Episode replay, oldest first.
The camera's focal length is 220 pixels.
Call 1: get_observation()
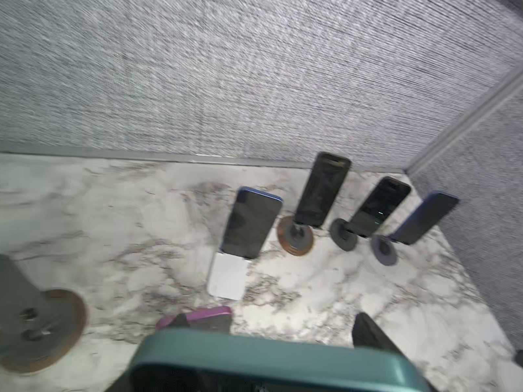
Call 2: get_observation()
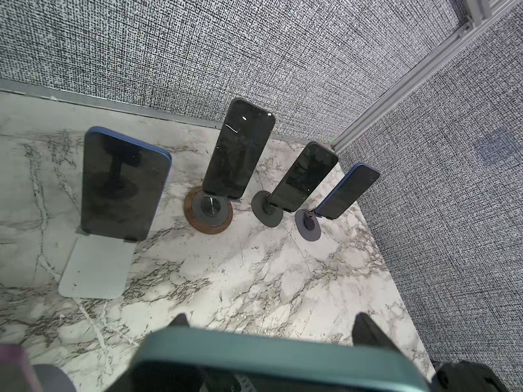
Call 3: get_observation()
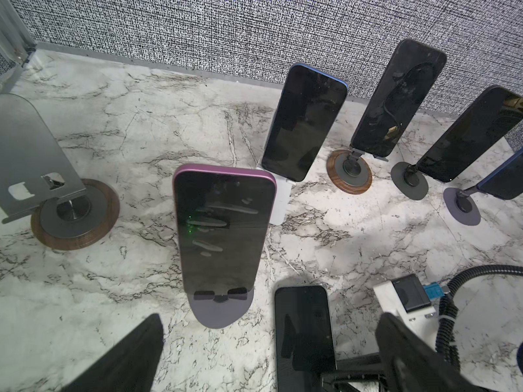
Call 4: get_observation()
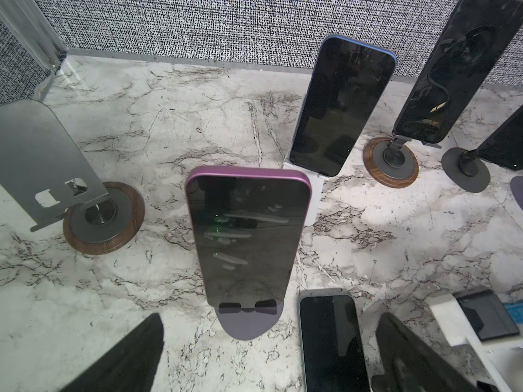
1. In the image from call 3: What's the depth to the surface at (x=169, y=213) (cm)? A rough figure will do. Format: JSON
{"answer_cm": 32}
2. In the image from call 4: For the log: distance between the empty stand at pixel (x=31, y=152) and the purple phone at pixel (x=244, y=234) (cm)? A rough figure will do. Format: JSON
{"answer_cm": 22}
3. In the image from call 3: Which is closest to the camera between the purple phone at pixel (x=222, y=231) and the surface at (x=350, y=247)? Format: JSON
{"answer": "purple phone at pixel (x=222, y=231)"}
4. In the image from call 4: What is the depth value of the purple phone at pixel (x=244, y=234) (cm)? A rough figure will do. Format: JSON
{"answer_cm": 14}
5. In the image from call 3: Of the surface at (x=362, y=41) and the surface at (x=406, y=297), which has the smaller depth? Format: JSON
{"answer": "surface at (x=406, y=297)"}
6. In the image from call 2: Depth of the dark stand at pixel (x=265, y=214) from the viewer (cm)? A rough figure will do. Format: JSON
{"answer_cm": 49}
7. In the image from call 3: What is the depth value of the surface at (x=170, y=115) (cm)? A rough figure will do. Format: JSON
{"answer_cm": 40}
